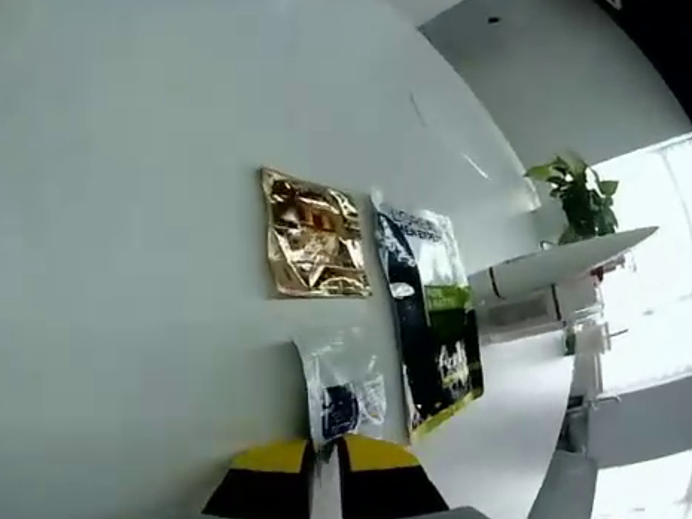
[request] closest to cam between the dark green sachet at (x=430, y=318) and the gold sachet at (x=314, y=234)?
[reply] The closer one is the gold sachet.
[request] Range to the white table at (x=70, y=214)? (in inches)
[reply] 2.7 in or so.
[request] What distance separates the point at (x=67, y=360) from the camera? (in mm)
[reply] Somewhere near 57 mm.
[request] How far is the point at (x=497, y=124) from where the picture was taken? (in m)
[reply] Looks like 2.242 m.
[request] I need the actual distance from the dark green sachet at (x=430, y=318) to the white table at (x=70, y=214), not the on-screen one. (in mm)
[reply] Around 194 mm, point to point.
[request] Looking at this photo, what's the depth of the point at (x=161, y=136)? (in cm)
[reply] Its depth is about 10.1 cm.
